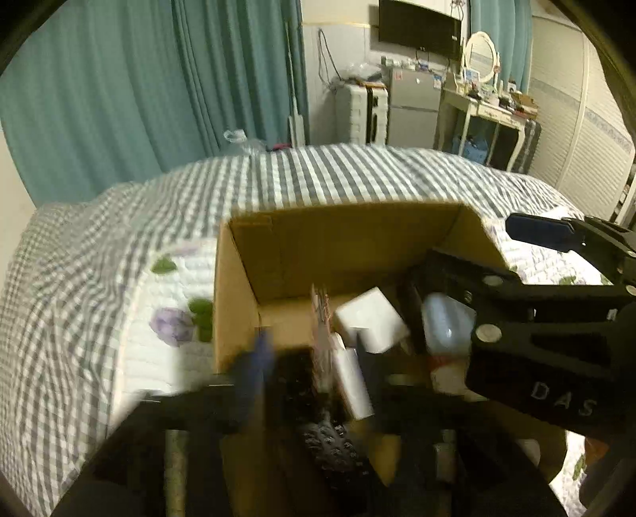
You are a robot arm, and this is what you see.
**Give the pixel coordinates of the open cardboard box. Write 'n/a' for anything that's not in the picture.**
x=342, y=247

